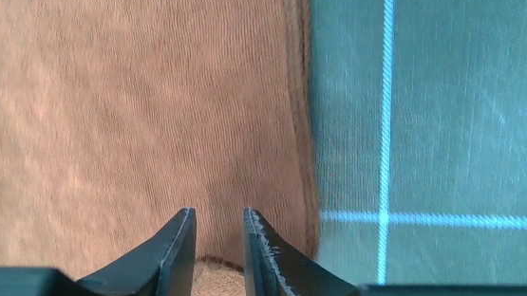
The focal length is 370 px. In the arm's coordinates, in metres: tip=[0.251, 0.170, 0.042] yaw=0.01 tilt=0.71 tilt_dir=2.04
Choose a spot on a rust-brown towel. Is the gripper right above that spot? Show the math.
Rust-brown towel: pixel (107, 90)
Spot straight below the gripper: (239, 200)
Gap right in the picture ≈ -0.068 m
Gap up in the picture ≈ 0.050 m
Picture right, in the arm's axes = (cos(yaw), sin(yaw)) = (cos(0.01), sin(0.01)) = (1.000, 0.010)
Picture up, in the arm's axes = (-sin(yaw), cos(yaw)) = (-0.010, 1.000)
Move = gap right · picture right + gap up · picture up = -0.068 · (1.000, 0.010) + 0.050 · (-0.010, 1.000) = (-0.069, 0.049) m
Target = tip + move = (0.251, 0.170) + (-0.069, 0.049) = (0.182, 0.219) m
Length of the move = √((-0.069)² + 0.049²) = 0.085 m
Lined up (within 0.02 m)? 0.085 ≥ 0.02, so no
